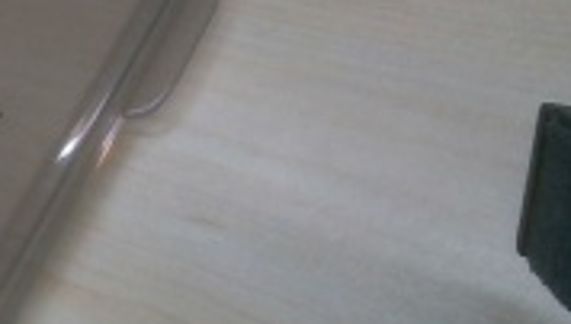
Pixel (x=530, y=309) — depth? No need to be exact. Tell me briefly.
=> Roughly 0.14 m.
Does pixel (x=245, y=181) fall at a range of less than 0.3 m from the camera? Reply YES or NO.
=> YES
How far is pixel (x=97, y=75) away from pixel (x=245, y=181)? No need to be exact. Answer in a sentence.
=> It comes to 0.05 m.
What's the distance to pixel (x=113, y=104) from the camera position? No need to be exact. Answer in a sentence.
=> I'd estimate 0.17 m.
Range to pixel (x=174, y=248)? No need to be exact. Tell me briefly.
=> 0.15 m, roughly.
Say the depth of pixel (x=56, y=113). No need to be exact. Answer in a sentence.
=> Its depth is about 0.17 m.
